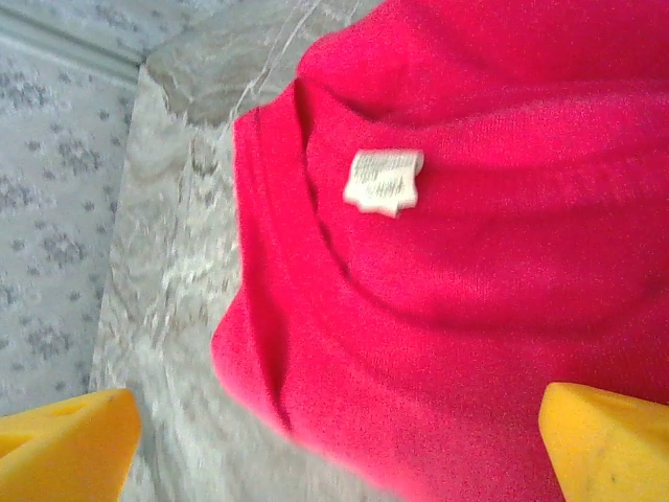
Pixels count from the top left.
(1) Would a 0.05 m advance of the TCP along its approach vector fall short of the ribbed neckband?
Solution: Yes.
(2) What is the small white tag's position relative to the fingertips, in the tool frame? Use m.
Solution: I'd say 0.014 m right, 0.038 m up and 0.055 m forward.
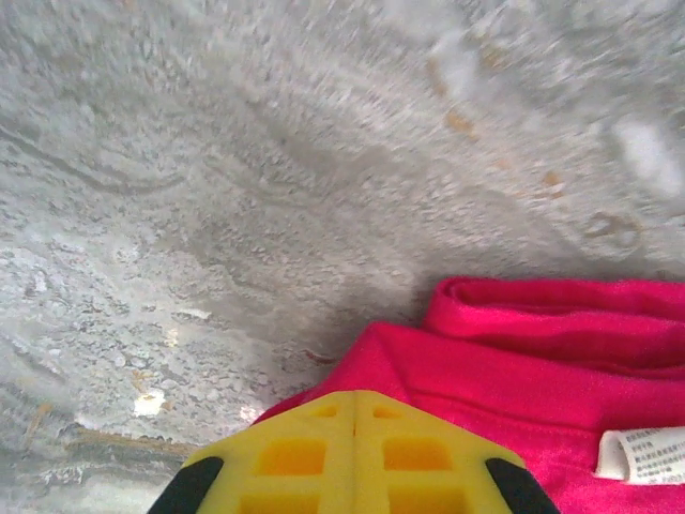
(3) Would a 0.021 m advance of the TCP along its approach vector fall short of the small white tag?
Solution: No.
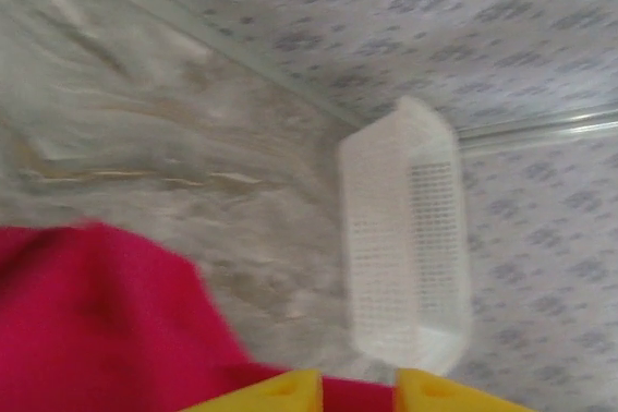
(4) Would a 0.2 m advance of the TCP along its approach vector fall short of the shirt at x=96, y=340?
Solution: No.
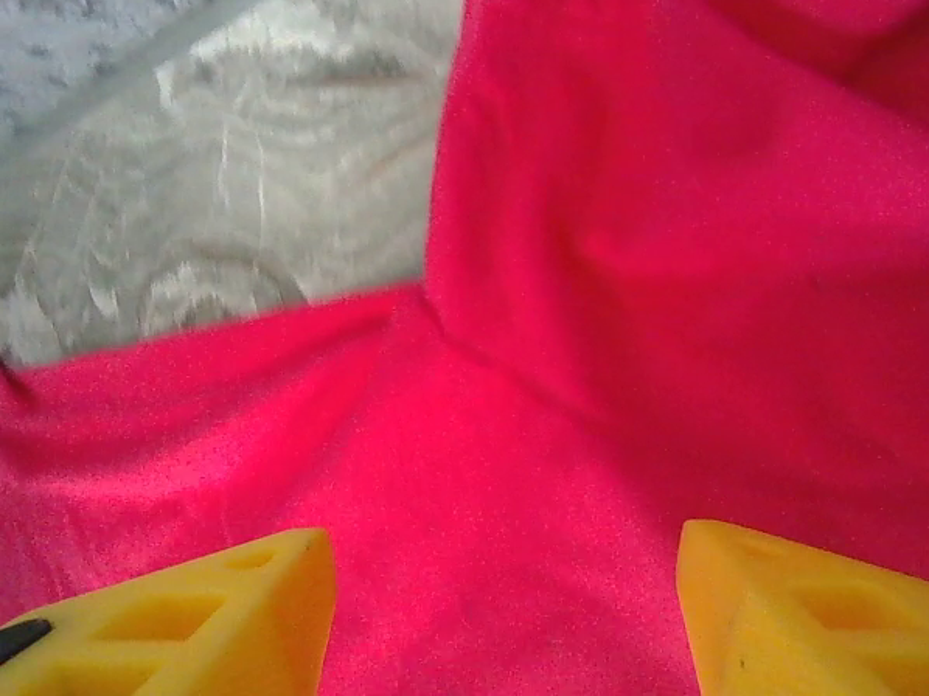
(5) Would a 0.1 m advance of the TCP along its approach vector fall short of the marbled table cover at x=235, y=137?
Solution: Yes.
